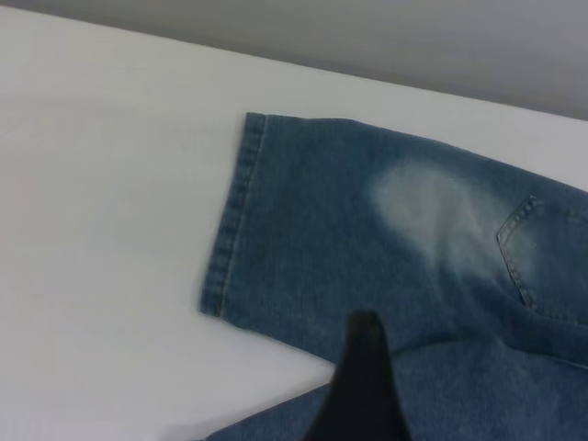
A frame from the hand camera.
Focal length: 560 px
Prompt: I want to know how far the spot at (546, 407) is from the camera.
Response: The z-distance from the camera to the spot at (546, 407) is 40.3 centimetres.

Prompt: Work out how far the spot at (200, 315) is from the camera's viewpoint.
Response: From the lens, the spot at (200, 315) is about 38.8 centimetres away.

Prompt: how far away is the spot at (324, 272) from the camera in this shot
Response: The depth of the spot at (324, 272) is 41.6 centimetres.

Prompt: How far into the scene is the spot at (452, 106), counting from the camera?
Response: The camera sees the spot at (452, 106) at a depth of 55.6 centimetres.

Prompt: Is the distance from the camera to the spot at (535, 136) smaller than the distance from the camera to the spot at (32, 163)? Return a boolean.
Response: false

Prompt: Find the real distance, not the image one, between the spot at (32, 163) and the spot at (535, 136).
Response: Taking depth into account, the spot at (32, 163) and the spot at (535, 136) are 45.7 centimetres apart.

